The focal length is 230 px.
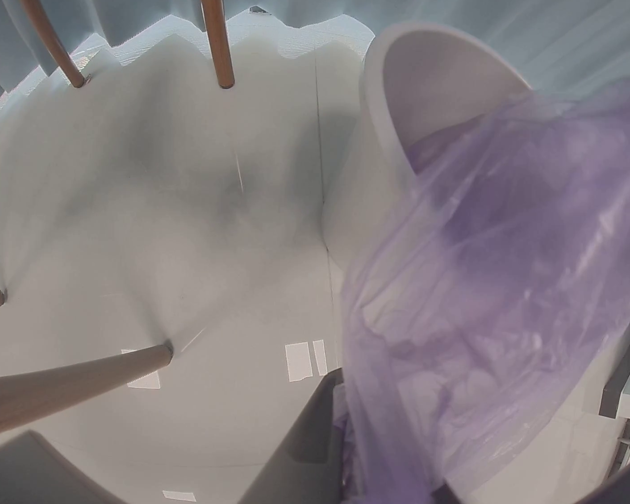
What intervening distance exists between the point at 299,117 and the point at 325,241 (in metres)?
0.21

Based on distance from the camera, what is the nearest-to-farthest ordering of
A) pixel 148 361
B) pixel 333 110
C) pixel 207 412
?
pixel 148 361
pixel 207 412
pixel 333 110

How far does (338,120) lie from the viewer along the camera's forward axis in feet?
1.20

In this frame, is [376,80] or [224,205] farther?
[224,205]

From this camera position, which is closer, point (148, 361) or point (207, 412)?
point (148, 361)

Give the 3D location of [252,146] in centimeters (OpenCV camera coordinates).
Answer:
(-9.6, -15.8, 32.9)

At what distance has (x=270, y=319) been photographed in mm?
285

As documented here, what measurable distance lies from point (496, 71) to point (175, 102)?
44.1cm

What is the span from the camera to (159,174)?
29.9cm

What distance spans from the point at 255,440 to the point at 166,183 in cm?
36.5

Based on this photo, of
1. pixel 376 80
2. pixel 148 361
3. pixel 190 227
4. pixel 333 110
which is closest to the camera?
pixel 376 80

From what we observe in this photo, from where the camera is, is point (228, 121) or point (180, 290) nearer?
point (180, 290)

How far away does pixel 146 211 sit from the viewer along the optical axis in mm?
290

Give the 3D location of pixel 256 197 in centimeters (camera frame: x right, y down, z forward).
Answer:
(-8.3, -7.5, 31.8)

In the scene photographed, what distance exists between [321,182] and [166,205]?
224 mm

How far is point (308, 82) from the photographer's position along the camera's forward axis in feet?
1.20

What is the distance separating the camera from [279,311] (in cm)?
29.0

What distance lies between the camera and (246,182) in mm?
319

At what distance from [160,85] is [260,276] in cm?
38.1

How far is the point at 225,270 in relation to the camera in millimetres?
293

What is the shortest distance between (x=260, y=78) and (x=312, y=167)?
0.20 m

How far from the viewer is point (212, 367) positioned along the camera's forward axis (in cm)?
25.8

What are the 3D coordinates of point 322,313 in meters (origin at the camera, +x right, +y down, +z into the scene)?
(0.009, 0.081, 0.300)
